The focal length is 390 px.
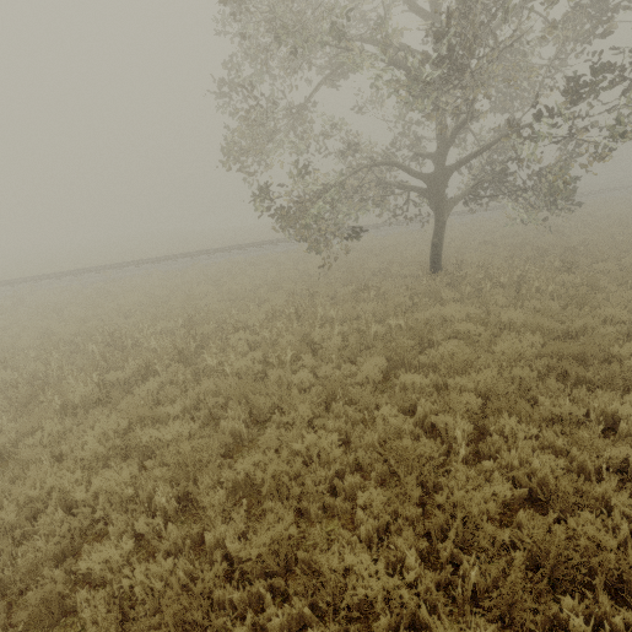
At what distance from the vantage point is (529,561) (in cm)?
373

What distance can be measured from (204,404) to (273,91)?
11261 mm

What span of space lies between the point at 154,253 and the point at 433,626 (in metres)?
33.6

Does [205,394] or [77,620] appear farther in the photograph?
[205,394]

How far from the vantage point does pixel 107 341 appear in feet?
38.1

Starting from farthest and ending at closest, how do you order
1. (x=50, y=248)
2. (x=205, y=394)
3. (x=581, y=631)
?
(x=50, y=248), (x=205, y=394), (x=581, y=631)

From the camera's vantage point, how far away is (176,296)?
1588cm

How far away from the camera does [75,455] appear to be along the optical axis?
240 inches

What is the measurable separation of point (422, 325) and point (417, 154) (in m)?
8.17

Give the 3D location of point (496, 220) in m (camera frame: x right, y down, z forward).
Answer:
(11.97, -6.26, 26.43)

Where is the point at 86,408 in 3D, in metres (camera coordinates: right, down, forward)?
(-4.51, 1.83, 7.64)

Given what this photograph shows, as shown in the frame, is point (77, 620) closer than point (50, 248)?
Yes

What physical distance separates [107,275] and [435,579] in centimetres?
2273

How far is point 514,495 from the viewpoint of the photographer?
4.50 meters

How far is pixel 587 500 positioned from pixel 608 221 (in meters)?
23.0

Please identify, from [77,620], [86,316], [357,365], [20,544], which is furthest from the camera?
[86,316]

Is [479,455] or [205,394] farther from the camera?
[205,394]

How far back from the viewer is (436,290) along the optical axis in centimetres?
1171

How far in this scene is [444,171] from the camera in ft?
43.1

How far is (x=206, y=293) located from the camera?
16.2 metres

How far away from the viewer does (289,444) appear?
18.7 feet

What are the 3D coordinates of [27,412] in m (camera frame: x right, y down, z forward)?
(-5.69, 1.93, 7.65)
